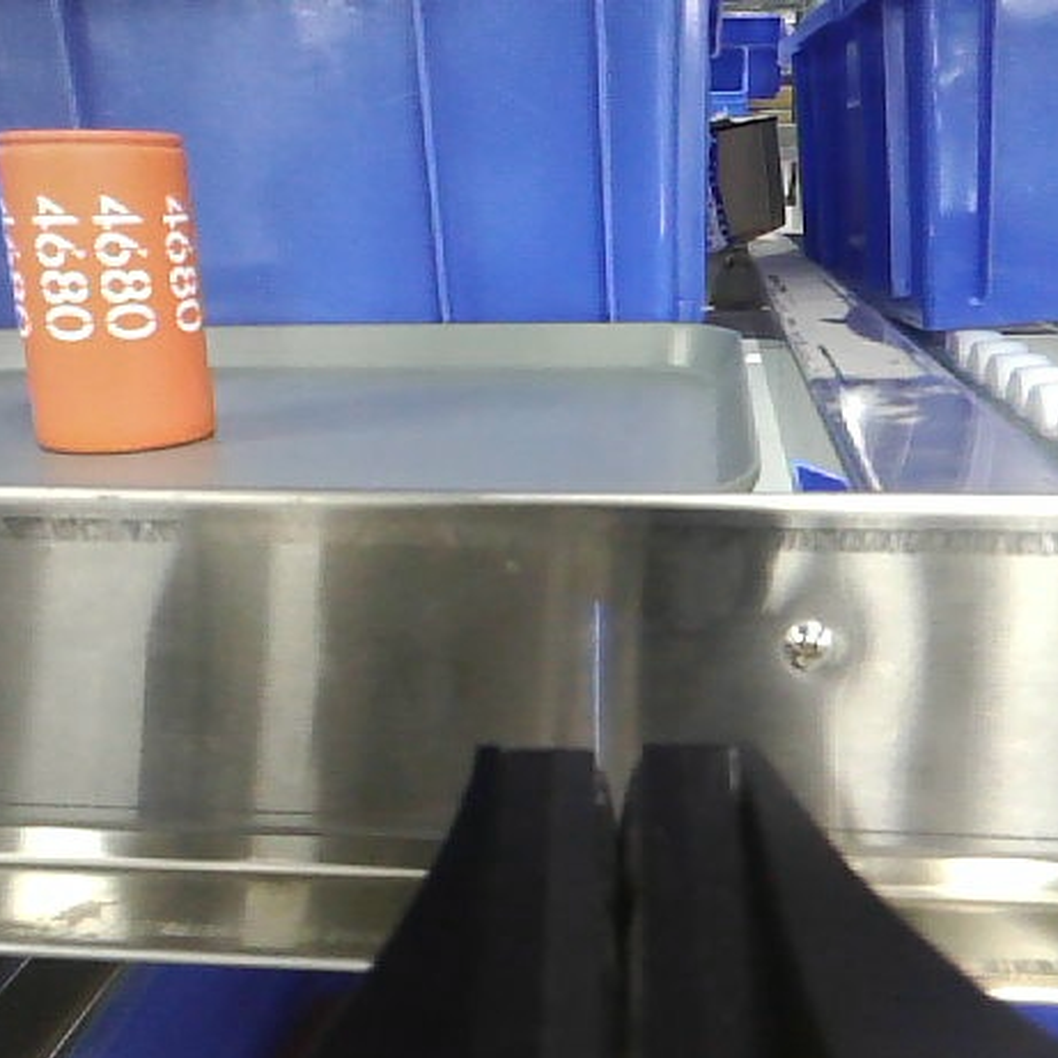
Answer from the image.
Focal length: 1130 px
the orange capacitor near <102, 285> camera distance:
28.8 cm
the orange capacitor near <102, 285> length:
8.2 cm
